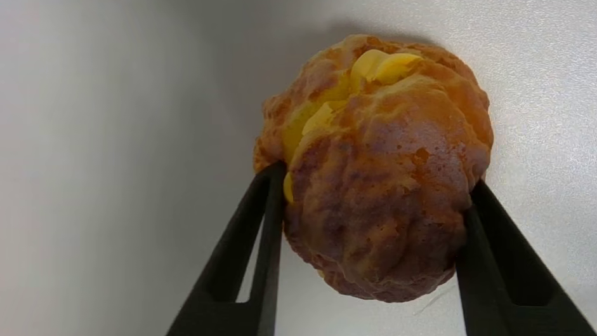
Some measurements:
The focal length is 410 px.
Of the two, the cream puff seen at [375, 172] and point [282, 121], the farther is point [282, 121].
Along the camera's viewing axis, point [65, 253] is 19.0 centimeters out.
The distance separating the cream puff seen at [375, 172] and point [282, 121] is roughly 4.0 centimeters.
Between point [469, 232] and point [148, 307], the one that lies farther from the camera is point [148, 307].
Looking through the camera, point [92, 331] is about 20.0 centimeters away.
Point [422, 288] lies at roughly 10.8 centimeters from the camera.
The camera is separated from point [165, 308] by 18.7 centimeters.
